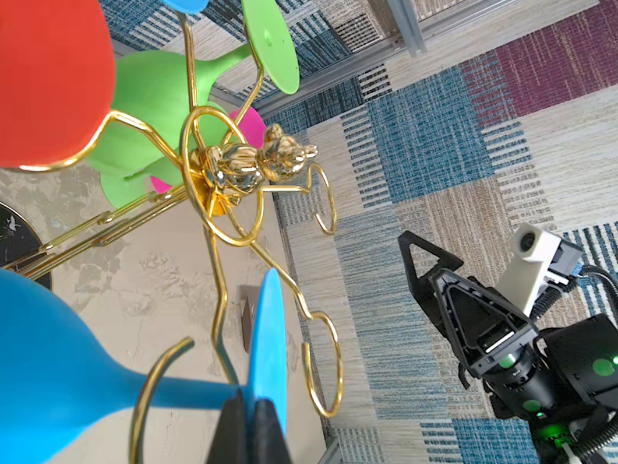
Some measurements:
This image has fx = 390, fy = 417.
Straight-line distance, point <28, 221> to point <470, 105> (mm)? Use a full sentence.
The 3D distance between point <28, 221> and point <470, 105> comes to 766 mm.
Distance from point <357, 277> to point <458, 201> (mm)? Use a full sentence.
Point <458, 201> and point <357, 277> sit about 252 mm from each other.
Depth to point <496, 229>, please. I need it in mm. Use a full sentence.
Seen from the camera, point <496, 229> lies at a depth of 786 mm.
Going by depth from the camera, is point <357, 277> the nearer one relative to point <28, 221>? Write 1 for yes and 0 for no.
0
